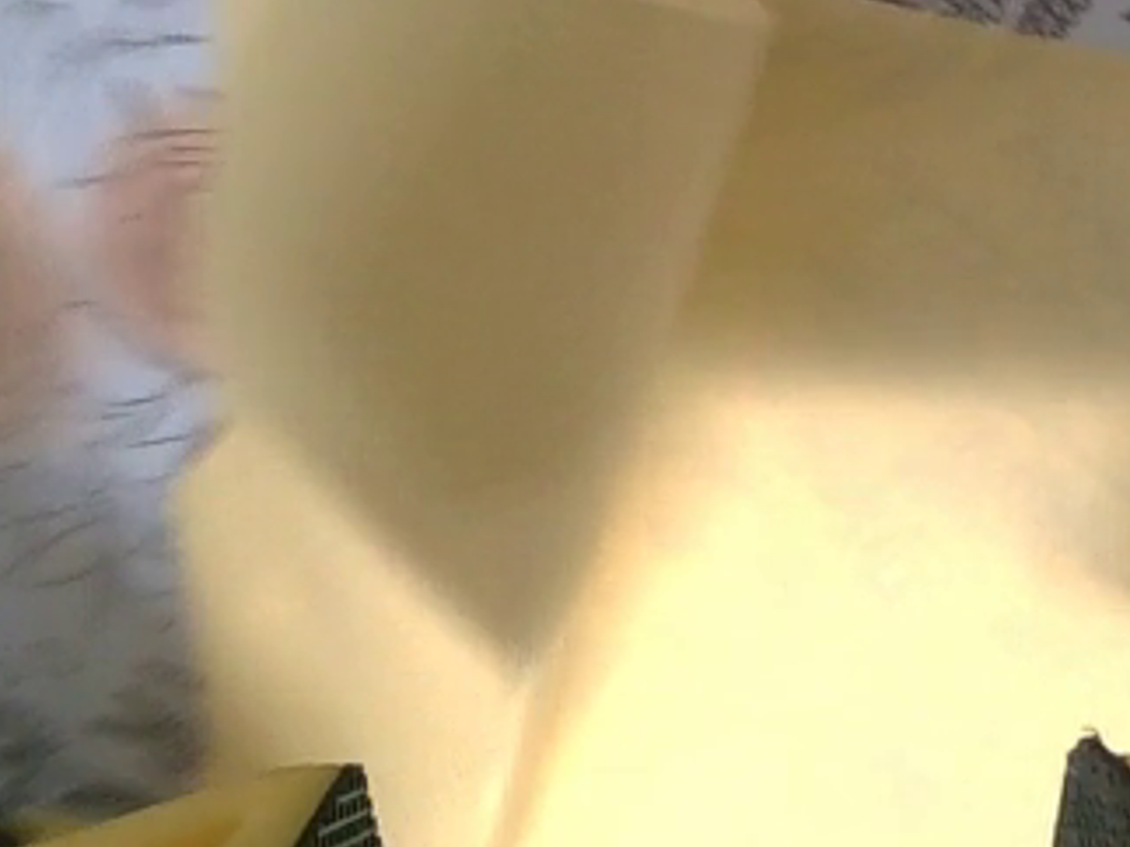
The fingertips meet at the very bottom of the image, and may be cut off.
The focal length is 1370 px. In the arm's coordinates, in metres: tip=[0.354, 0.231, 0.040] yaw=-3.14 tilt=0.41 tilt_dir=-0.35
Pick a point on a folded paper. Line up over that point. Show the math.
Folded paper: pixel (911, 512)
Spot straight below the gripper: (850, 620)
Offset right in the picture: about 0.005 m
Offset up in the picture: about 0.011 m
Picture right, in the arm's axes = (cos(yaw), sin(yaw)) = (cos(-3.14), sin(-3.14)) = (-1.000, -0.002)
Picture up, in the arm's axes = (-sin(yaw), cos(yaw)) = (0.002, -1.000)
Move = offset right * picture right + offset up * picture up = 0.005 * (-1.000, -0.002) + 0.011 * (0.002, -1.000) = (-0.005, -0.011) m
New position = tip + move = (0.354, 0.231) + (-0.005, -0.011) = (0.349, 0.220) m
Length of the move = sqrt((-0.005)^2 + (-0.011)^2) = 0.012 m
Lined up already (within 0.02 m)? 0.012 < 0.02, so yes
